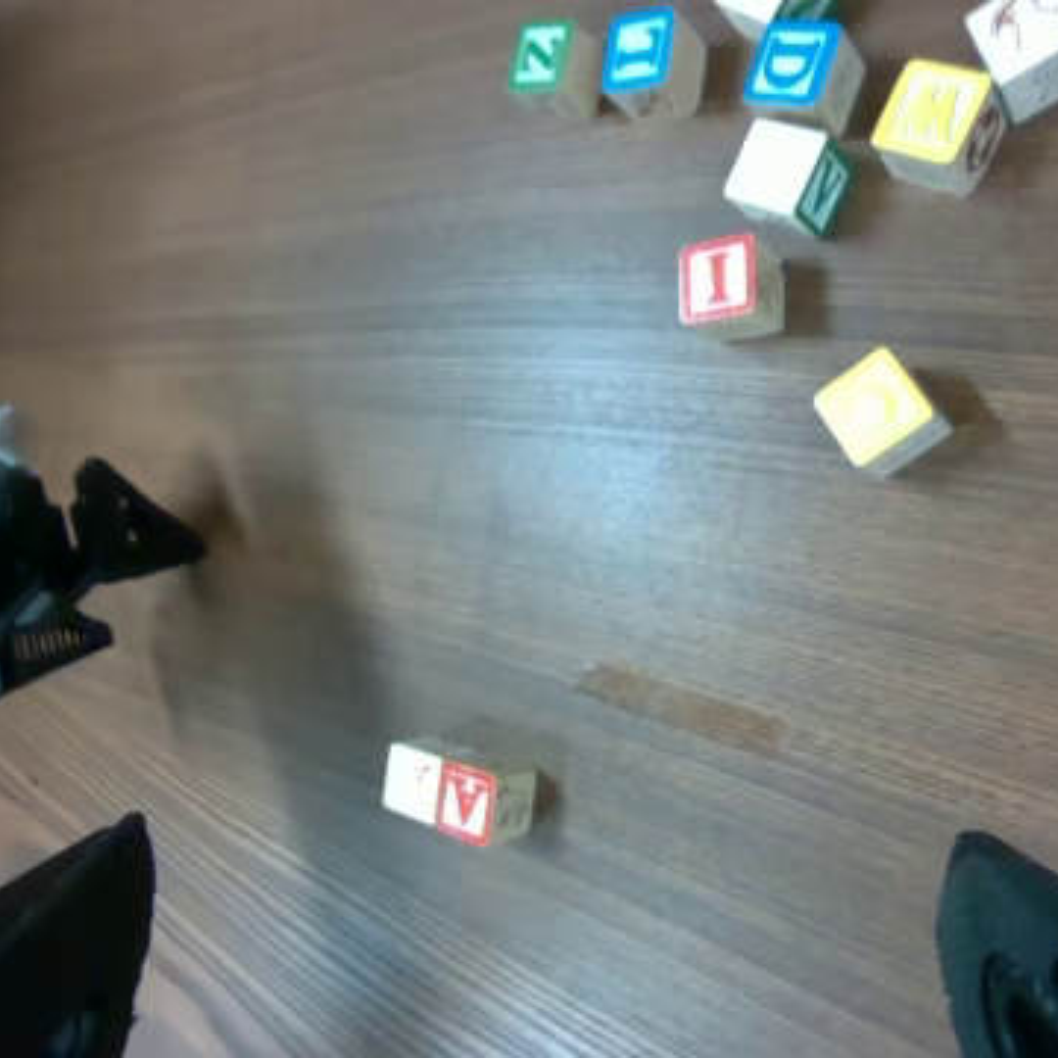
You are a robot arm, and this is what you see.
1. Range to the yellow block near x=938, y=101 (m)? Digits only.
0.312
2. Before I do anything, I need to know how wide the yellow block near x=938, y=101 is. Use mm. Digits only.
28
